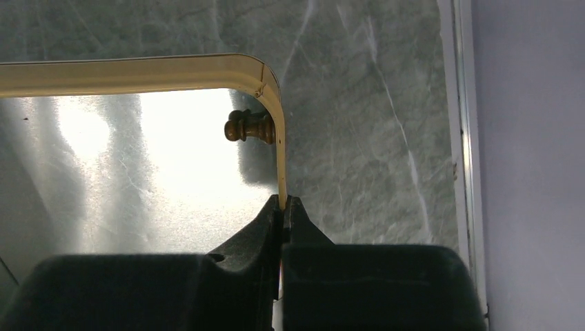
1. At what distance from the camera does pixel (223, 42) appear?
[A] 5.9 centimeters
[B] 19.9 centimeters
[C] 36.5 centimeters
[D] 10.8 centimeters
[B]
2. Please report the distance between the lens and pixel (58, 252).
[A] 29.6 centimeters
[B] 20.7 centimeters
[B]
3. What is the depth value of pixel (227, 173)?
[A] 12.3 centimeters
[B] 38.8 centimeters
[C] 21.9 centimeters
[C]
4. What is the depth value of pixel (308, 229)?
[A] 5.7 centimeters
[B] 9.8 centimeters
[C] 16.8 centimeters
[B]
